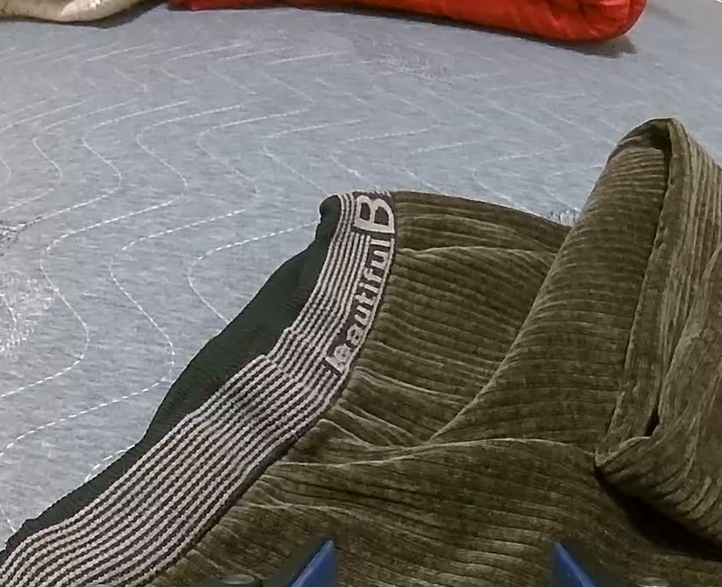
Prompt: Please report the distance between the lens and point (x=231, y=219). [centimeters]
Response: The depth is 40.9 centimeters.

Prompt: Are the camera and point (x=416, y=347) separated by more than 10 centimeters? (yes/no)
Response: Yes

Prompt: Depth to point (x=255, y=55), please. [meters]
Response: It's about 0.618 meters away.

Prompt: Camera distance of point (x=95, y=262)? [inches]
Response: It's 14.8 inches away.

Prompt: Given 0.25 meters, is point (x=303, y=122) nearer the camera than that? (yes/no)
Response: No

